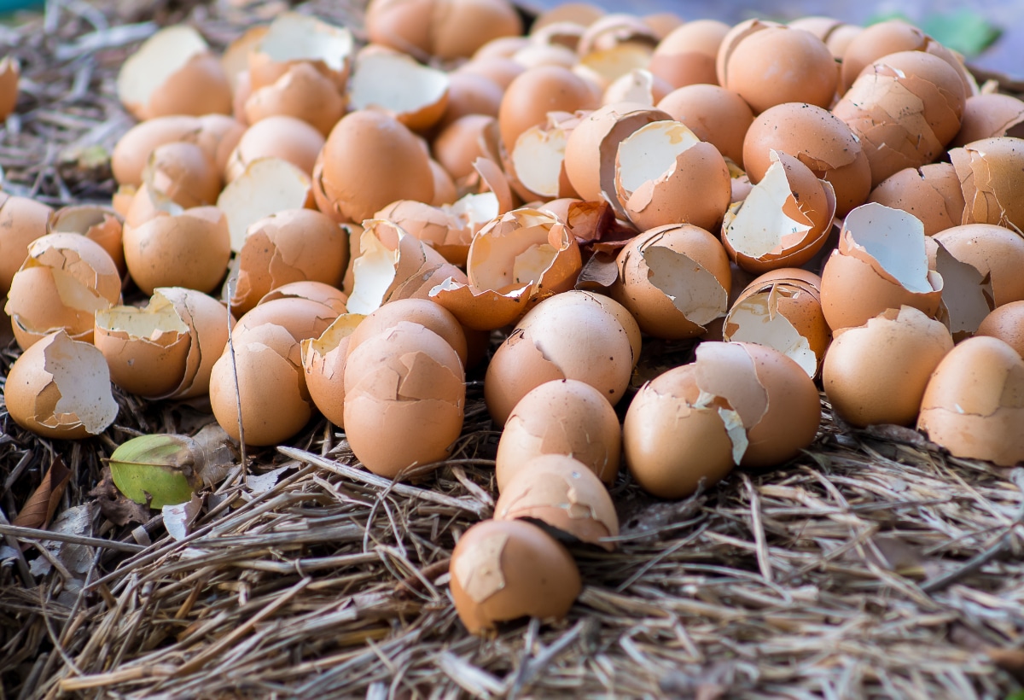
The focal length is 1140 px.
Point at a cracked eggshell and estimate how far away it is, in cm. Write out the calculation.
Location: (404, 399)
Edges: (393, 476), (414, 323)
Apparent span = sqrt((414 - 393)^2 + (476 - 323)^2) = 154 px
Actual span ≈ 5.9 cm
Distance = focal length * actual span / apparent span = 1140 * 5.9 / 154 = 43.7 cm
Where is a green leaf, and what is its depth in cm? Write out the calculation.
Location: (155, 469)
Edges: (111, 469), (194, 469)
Apparent span = 194 - 111 = 83 px
Actual span ≈ 3.5 cm
Distance = focal length * actual span / apparent span = 1140 * 3.5 / 83 = 48.1 cm
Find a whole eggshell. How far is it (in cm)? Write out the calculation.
Location: (511, 575)
Edges: (451, 575), (578, 574)
Apparent span = sqrt((578 - 451)^2 + (575 - 574)^2) = 127 px
Actual span ≈ 4.1 cm
Distance = focal length * actual span / apparent span = 1140 * 4.1 / 127 = 36.8 cm
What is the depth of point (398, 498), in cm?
43.8
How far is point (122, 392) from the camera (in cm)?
51.7
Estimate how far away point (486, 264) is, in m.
0.50
